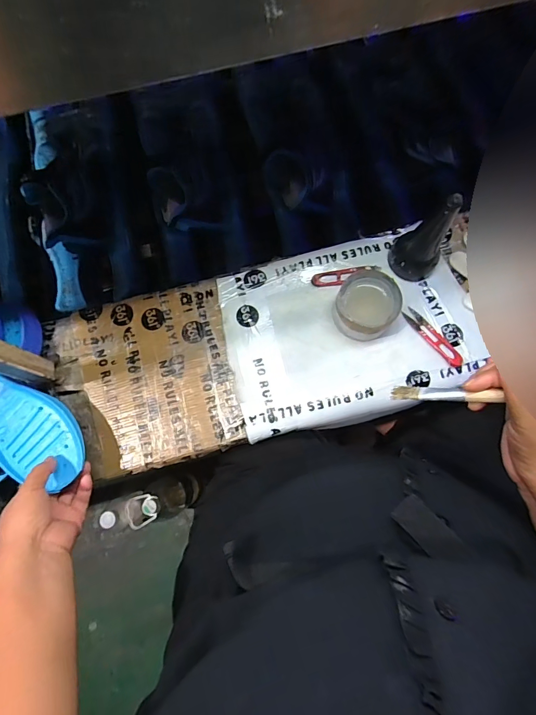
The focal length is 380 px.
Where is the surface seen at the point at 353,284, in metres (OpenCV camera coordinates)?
(0.119, -0.102, 0.531)

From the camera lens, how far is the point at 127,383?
53.6 centimetres

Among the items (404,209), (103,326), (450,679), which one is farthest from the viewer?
(404,209)

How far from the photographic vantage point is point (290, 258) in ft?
1.900

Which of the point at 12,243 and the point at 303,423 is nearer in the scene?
the point at 303,423

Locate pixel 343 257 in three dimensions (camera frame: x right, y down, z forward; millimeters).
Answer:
(113, -150, 573)

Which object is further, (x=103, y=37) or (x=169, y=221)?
(x=169, y=221)

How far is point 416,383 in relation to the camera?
1.714ft

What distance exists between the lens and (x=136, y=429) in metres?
0.520

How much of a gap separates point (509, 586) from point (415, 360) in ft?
1.076

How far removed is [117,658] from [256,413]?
3.139 feet

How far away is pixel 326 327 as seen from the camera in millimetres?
552

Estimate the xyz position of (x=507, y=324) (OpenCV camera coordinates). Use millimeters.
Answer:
(327, -45, 520)

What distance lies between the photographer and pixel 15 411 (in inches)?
18.34

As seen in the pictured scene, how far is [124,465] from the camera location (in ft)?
1.666

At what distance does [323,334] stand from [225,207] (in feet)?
0.921

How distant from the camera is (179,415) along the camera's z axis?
0.526m

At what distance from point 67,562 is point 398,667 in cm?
32.3

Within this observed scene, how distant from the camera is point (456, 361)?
1.722 ft

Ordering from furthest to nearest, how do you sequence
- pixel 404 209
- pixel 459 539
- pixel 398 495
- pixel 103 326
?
pixel 404 209, pixel 103 326, pixel 398 495, pixel 459 539

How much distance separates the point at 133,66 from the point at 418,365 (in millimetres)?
461

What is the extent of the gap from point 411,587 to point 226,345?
0.382m

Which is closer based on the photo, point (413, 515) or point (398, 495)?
point (413, 515)
